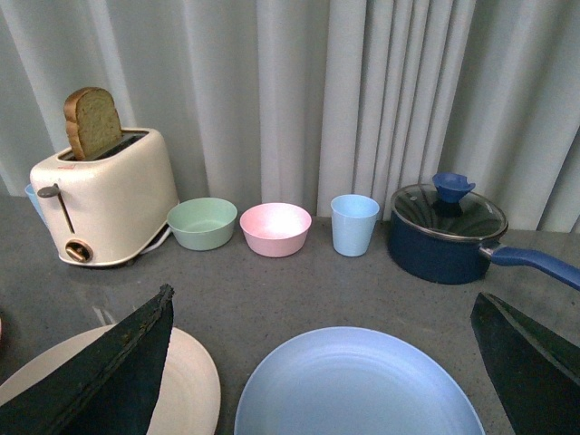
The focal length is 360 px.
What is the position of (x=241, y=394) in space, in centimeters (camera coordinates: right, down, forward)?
(-4.6, 16.5, 34.2)

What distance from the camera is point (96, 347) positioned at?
7.3 cm

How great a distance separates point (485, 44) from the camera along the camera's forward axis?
537 millimetres

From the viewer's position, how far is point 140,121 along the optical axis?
0.643 metres

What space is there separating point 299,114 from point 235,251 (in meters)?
0.252

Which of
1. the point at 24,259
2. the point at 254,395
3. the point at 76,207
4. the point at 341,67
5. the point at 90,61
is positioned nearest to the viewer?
the point at 254,395

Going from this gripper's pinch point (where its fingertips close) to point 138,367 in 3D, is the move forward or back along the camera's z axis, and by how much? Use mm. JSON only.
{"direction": "back", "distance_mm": 22}

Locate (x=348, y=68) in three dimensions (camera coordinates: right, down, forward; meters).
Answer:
(0.087, -0.230, 0.539)

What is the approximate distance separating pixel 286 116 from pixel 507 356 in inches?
21.81

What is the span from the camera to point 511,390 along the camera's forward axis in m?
0.085

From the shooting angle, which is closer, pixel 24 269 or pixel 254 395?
pixel 254 395

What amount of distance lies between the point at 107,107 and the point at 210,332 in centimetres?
39.7

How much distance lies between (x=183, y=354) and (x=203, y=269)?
18.2 cm

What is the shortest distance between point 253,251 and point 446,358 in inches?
12.68

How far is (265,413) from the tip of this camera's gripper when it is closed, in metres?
0.298

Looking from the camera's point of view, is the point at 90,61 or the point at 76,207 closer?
the point at 76,207

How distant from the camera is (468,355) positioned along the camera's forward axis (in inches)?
16.64

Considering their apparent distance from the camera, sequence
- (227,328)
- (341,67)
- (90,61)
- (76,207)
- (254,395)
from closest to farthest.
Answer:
(254,395) < (227,328) < (76,207) < (341,67) < (90,61)

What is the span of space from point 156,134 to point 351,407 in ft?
1.684

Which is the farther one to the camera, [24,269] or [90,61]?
[90,61]

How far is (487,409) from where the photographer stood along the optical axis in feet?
1.202

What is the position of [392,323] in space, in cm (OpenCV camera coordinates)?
(13.3, 13.2, 46.6)

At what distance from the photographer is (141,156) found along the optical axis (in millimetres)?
565

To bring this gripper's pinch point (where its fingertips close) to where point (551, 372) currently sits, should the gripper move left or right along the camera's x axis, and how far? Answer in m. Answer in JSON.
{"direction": "right", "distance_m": 0.046}

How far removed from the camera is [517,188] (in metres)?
0.643

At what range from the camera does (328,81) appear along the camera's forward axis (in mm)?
564

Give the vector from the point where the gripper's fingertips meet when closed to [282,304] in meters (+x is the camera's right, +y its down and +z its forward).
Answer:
(-0.019, 0.090, 0.394)
